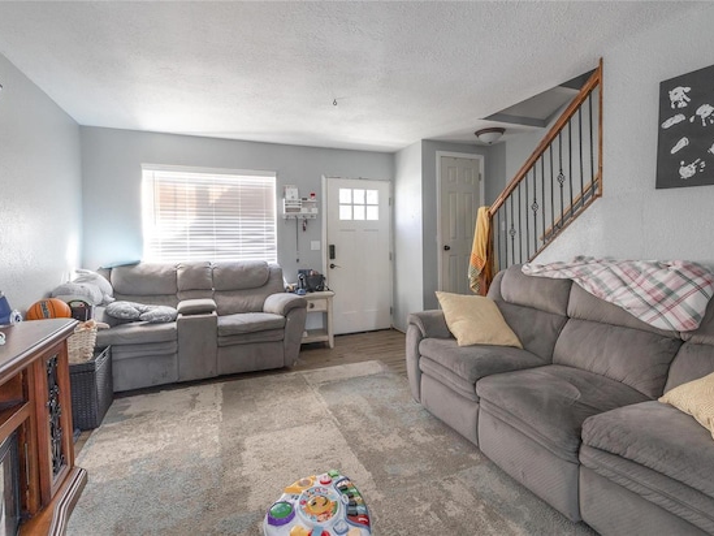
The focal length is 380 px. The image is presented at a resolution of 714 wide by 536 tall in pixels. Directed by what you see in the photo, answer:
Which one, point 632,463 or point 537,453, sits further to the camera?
point 537,453

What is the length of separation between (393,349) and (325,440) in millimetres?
2036

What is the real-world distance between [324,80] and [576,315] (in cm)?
238

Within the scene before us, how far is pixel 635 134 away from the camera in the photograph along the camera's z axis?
93.5 inches

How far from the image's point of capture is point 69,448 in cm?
170

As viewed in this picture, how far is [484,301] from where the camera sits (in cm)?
278

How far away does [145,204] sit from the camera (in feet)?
13.6

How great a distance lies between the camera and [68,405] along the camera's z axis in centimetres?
169

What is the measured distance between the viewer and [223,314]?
3.97 meters

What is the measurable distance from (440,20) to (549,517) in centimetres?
251

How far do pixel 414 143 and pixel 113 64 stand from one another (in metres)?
3.12

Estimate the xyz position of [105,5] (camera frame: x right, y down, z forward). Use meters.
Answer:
(-1.26, -1.31, 1.95)

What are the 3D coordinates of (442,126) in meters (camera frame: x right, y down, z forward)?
(0.91, -1.50, 4.03)

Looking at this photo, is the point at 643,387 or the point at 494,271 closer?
the point at 643,387

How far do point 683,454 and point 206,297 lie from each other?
3.84m

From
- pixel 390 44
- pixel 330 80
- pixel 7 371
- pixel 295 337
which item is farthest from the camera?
pixel 295 337

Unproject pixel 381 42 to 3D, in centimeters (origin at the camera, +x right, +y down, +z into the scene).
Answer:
(15, -136, 231)

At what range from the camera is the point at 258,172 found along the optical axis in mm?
4529

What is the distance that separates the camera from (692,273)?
73.6 inches

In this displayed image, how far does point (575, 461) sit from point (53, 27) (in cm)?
339

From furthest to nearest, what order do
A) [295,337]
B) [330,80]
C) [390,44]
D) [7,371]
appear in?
1. [295,337]
2. [330,80]
3. [390,44]
4. [7,371]

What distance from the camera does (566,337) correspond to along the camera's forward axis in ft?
7.54

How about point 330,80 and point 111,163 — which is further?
point 111,163
